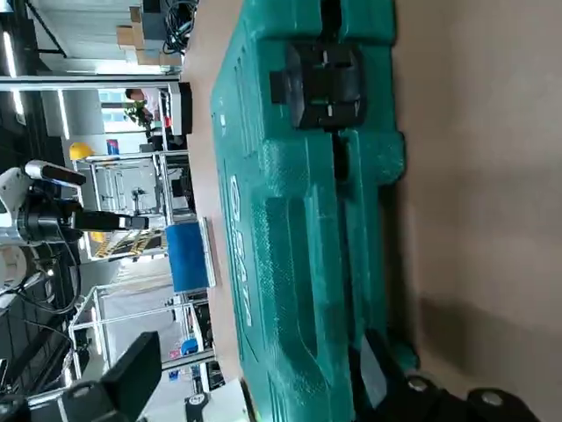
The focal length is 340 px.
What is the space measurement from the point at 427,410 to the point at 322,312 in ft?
0.35

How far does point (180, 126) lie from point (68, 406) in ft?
3.81

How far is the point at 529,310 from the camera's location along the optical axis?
0.486 ft

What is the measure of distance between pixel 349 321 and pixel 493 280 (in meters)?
0.08

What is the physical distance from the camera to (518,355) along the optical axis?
0.510ft

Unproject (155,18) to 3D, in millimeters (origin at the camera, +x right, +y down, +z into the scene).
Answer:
(-415, -636, 1107)

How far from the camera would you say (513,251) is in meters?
0.15

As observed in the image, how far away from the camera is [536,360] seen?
0.486ft

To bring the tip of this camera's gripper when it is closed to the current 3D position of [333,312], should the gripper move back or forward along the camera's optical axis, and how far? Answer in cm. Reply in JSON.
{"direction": "forward", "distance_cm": 3.7}

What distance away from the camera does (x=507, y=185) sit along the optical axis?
15.1 cm

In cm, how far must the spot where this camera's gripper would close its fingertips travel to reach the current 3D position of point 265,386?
14.0

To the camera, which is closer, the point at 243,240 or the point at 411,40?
the point at 411,40

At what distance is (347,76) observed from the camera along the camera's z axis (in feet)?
0.62

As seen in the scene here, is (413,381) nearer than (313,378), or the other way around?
(413,381)

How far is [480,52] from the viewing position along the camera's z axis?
0.508 ft

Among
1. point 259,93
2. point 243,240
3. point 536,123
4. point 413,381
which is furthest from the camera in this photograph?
point 243,240

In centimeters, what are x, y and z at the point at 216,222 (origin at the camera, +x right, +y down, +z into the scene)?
(-18.4, 2.9, 95.2)

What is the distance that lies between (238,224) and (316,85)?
15.2 cm

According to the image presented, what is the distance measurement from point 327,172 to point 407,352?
0.421 feet

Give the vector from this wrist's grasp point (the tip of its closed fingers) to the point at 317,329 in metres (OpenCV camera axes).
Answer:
(0.029, 0.014, 0.044)

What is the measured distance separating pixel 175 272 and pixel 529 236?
1.08m

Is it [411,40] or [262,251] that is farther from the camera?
[262,251]

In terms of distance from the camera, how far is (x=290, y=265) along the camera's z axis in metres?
0.22

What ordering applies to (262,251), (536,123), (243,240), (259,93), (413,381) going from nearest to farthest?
(413,381) → (536,123) → (259,93) → (262,251) → (243,240)

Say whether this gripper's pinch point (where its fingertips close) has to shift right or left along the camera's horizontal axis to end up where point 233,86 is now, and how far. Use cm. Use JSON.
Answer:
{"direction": "left", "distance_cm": 2.7}

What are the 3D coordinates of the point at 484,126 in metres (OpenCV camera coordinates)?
(0.095, -0.040, 0.158)

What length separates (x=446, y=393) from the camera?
0.10 meters
